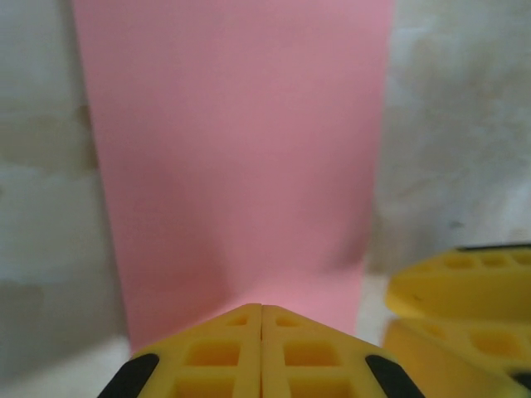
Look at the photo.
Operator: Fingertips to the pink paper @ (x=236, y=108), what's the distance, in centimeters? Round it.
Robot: ~6 cm
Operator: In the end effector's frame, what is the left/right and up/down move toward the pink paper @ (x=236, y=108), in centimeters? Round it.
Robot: 1 cm to the left / 5 cm up
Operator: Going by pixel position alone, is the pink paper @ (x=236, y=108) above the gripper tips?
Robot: yes
